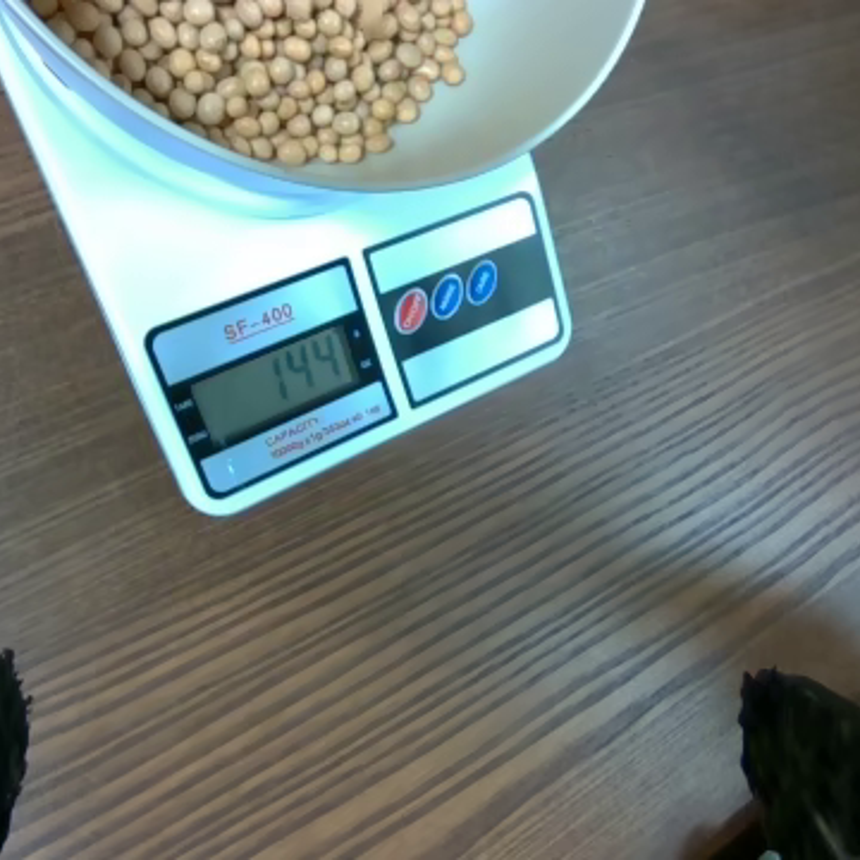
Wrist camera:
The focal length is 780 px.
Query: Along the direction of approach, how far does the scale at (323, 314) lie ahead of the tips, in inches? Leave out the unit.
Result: 6.5
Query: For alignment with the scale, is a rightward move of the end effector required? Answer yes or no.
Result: no
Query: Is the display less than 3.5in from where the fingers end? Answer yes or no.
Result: no
